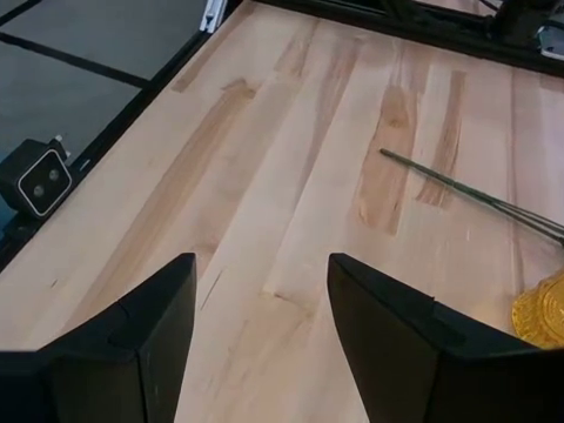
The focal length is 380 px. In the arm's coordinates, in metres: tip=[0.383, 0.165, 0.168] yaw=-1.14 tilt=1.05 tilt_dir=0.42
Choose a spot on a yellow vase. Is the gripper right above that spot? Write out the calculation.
Yellow vase: at (562, 311)
Where the gripper would land: (246, 410)
Offset right in the image ~ 0.207 m
Offset up in the image ~ 0.052 m
Image right, in the arm's axes = (cos(yaw), sin(yaw)) = (cos(-1.14), sin(-1.14)) = (0.418, -0.909)
Image up, in the arm's axes = (-sin(yaw), cos(yaw)) = (0.909, 0.418)
Move = offset right * image right + offset up * image up = 0.207 * (0.418, -0.909) + 0.052 * (0.909, 0.418) = (0.134, -0.166) m
Goal = tip + move = (0.383, 0.165) + (0.134, -0.166) = (0.517, -0.001) m
Distance to move = sqrt(0.134**2 + (-0.166)**2) = 0.213 m
Lined up (within 0.02 m)? 0.213 >= 0.02, so no
